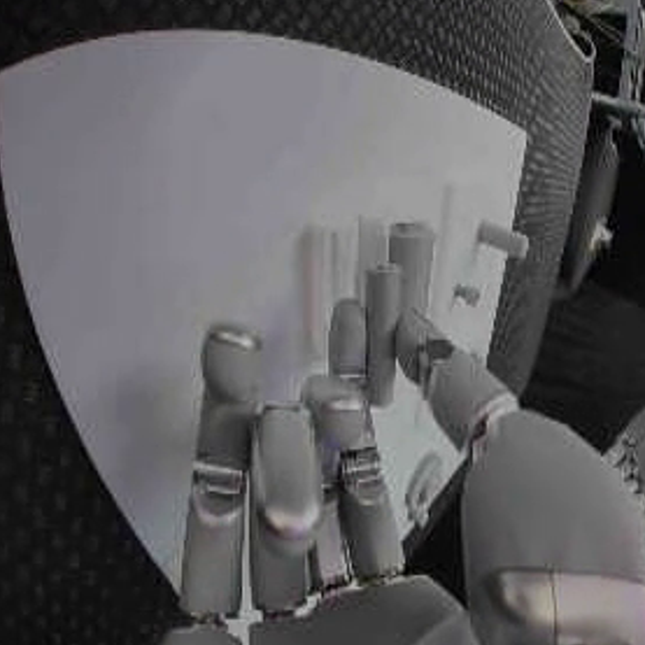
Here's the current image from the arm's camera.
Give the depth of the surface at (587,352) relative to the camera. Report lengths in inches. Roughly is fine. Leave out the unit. 50
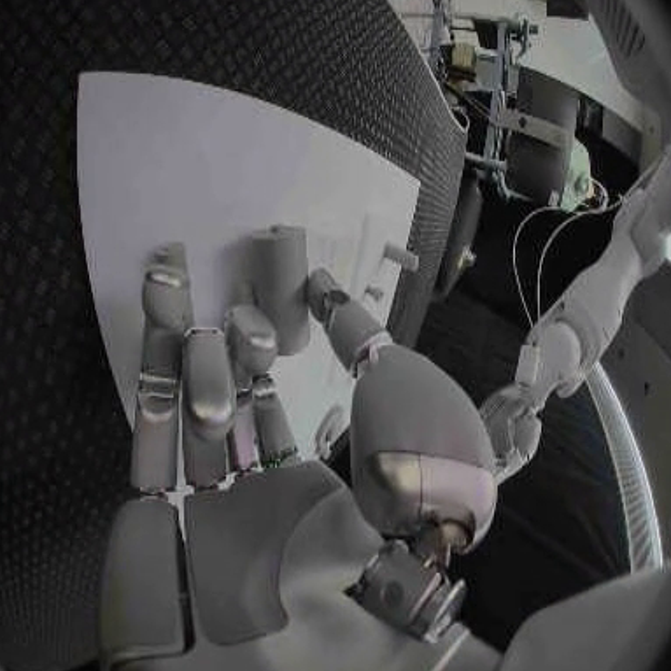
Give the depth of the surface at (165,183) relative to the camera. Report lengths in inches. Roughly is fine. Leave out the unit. 3
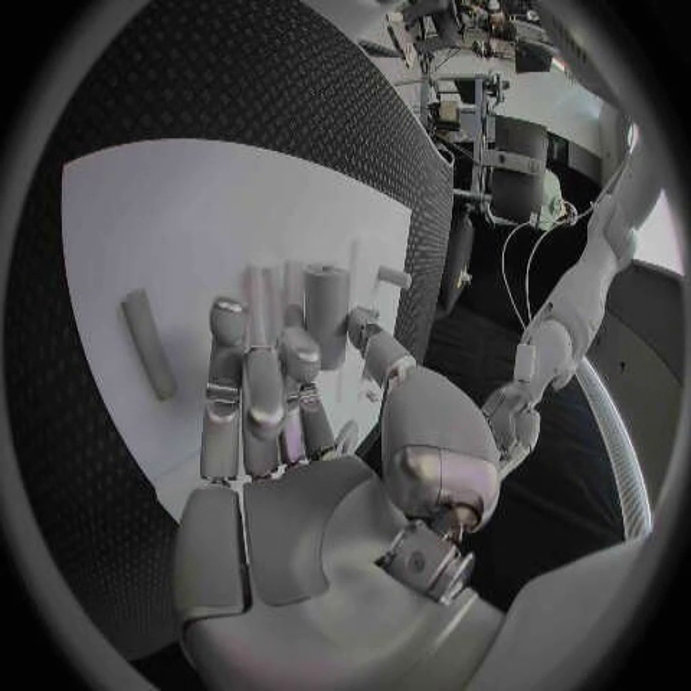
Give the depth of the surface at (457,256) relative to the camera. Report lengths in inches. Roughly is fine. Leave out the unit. 44
